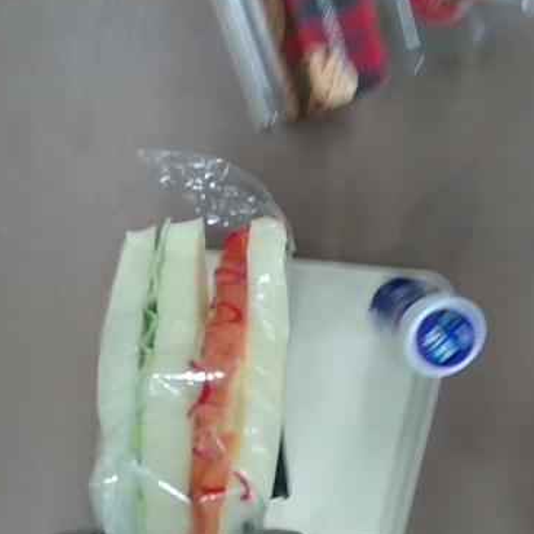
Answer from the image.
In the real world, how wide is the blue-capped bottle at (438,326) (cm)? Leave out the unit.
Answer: 4.8
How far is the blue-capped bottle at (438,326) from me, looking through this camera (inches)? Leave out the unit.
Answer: 14.6
